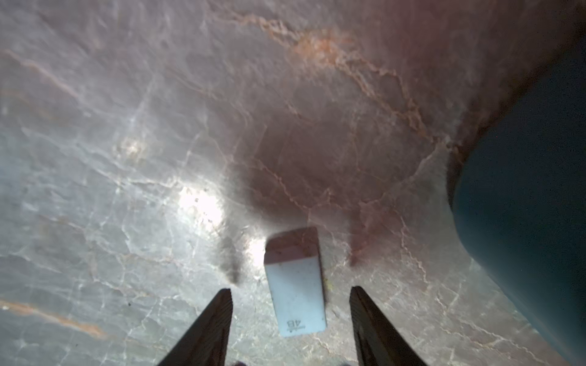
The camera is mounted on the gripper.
- What's nearer the camera in this picture, pixel (111, 282) or pixel (84, 16)?
- Between pixel (111, 282) and pixel (84, 16), the one that comes first in depth is pixel (84, 16).
- Of the two, pixel (69, 226) and pixel (351, 334), which is closest to the camera?
- Looking at pixel (69, 226) and pixel (351, 334), what sits nearer the lens is pixel (69, 226).
- If I drew a straight line from pixel (111, 282) to pixel (279, 40), how long would it be? [inches]
- Pixel (111, 282) and pixel (279, 40) are 5.0in apart.
- The pale blue eraser at (295, 285) — depth? [inches]
- The distance between the lens and the pale blue eraser at (295, 285) is 3.7in.
